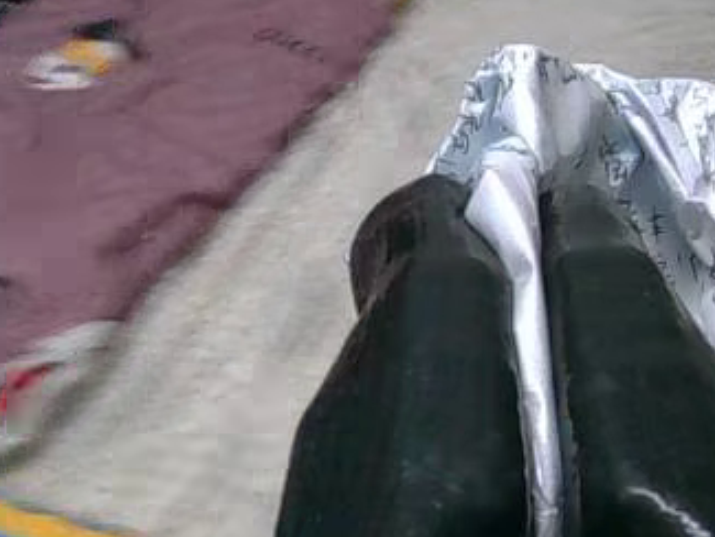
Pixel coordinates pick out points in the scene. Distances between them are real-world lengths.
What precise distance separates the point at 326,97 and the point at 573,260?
81.4 cm

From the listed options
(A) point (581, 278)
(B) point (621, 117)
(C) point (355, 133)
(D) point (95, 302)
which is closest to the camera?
(A) point (581, 278)

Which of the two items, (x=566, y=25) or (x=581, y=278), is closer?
(x=581, y=278)

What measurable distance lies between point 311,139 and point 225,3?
249mm

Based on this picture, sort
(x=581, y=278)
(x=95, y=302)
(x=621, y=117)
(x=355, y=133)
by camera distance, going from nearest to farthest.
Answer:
(x=581, y=278) < (x=621, y=117) < (x=95, y=302) < (x=355, y=133)

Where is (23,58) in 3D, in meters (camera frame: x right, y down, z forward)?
(-0.351, -0.222, 0.955)

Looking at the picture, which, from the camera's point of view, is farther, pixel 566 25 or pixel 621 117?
pixel 566 25

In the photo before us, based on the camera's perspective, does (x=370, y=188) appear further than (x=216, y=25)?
No

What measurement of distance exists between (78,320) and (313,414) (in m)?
0.618

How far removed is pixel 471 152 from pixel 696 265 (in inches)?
1.49

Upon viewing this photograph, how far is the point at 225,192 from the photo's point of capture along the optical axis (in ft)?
2.493

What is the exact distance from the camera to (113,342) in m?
0.673

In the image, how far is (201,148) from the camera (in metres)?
0.794

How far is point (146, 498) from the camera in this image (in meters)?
0.578

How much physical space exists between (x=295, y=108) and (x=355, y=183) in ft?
0.378

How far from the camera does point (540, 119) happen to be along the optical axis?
0.099 m

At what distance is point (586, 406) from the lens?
0.062 m

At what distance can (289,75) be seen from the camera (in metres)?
0.870

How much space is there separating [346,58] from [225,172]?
208mm

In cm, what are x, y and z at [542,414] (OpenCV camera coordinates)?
(1.3, 1.1, 6.5)

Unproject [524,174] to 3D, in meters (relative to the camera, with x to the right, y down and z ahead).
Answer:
(0.017, -0.009, 0.089)

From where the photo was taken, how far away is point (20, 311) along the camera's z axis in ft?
2.183

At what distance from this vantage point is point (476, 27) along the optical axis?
94.3 cm
